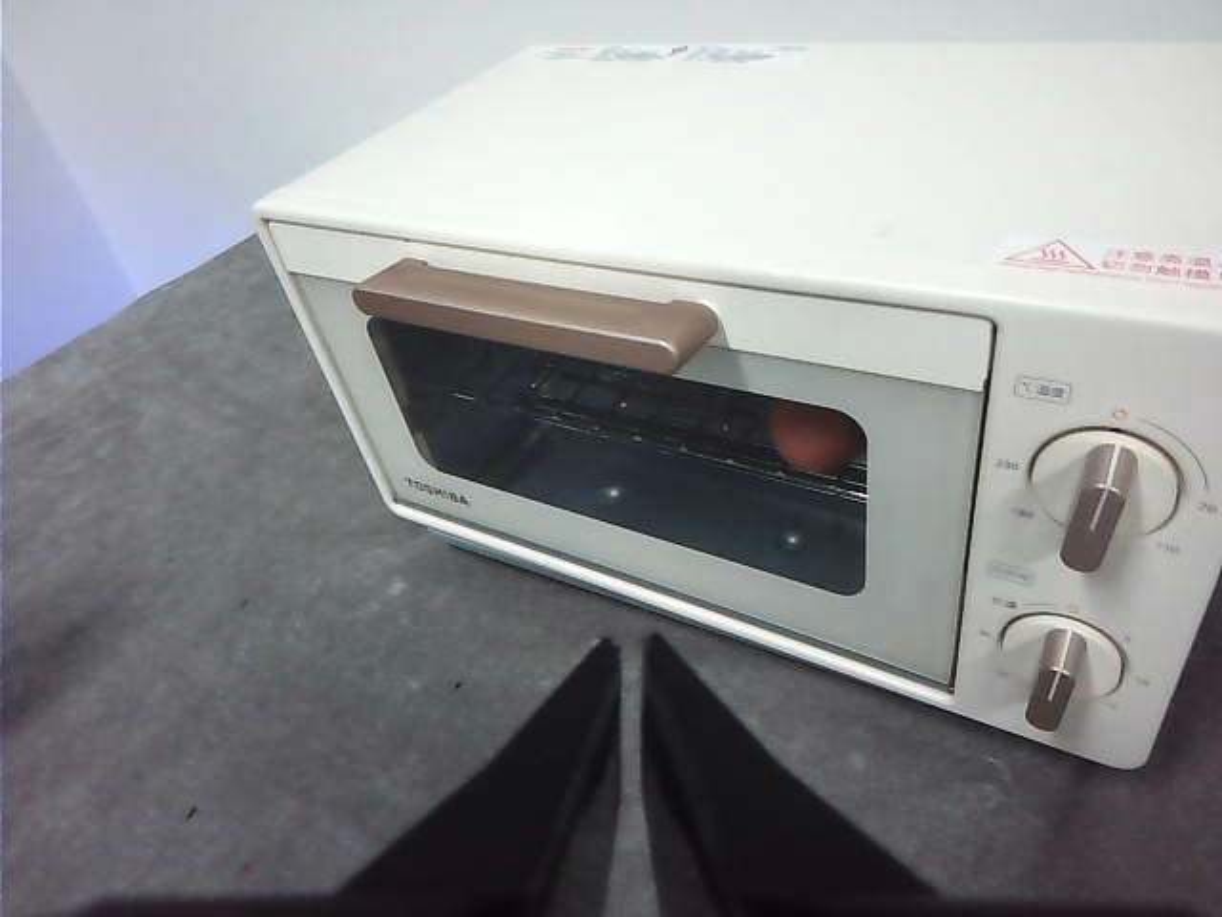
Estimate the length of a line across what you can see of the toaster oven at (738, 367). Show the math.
Real size ≈ 27.0 cm
Endpoints: (738, 48), (738, 637)
Apparent size = 637 - 48 = 589 px
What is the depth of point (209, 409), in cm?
63.2
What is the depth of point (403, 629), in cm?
43.8
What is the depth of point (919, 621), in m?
0.311
